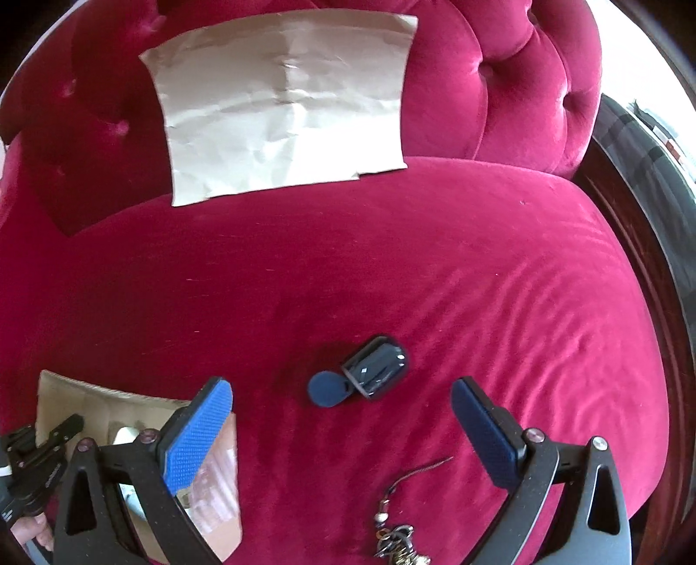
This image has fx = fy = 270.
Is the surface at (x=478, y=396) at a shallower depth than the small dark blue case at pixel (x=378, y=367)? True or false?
True.
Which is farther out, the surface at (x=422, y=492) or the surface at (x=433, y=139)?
The surface at (x=433, y=139).
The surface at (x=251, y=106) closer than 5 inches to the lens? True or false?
False.
